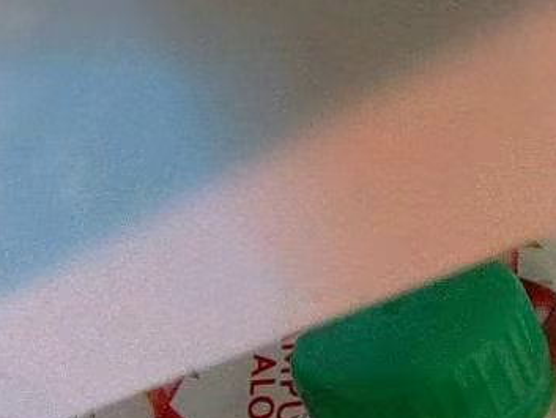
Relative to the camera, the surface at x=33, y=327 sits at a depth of 7.8 cm.
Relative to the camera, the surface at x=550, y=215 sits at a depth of 7.3 cm.
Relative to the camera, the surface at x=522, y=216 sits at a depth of 7.3 cm.
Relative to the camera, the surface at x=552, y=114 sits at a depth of 7.3 cm.
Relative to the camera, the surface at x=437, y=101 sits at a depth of 7.6 cm.
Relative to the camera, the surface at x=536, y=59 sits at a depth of 7.5 cm.
